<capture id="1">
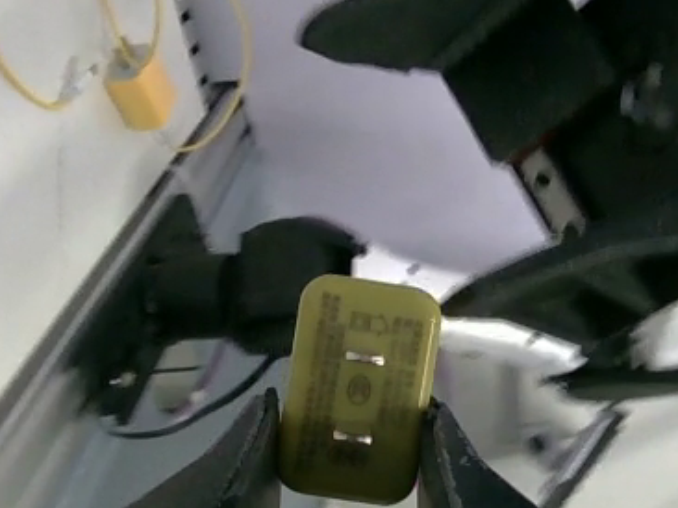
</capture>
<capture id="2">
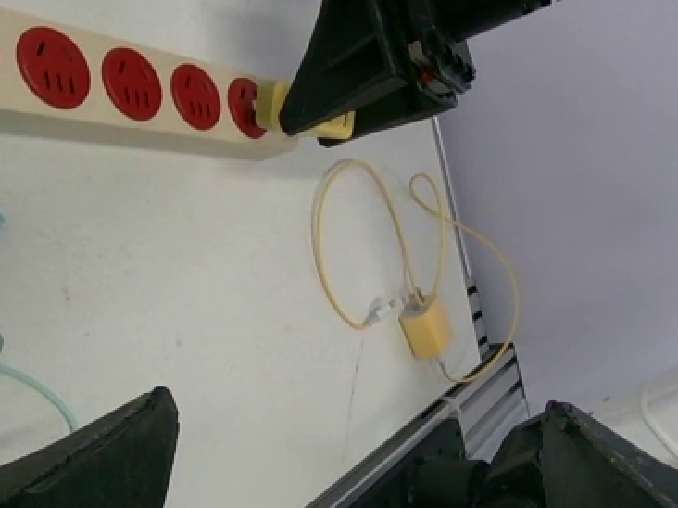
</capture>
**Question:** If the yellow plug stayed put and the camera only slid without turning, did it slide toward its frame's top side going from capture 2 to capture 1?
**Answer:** no

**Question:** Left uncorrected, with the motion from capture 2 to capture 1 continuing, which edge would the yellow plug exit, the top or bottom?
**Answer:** top

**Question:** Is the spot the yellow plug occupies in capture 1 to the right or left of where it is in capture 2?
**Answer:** left

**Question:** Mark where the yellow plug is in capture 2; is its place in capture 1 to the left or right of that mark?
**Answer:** left

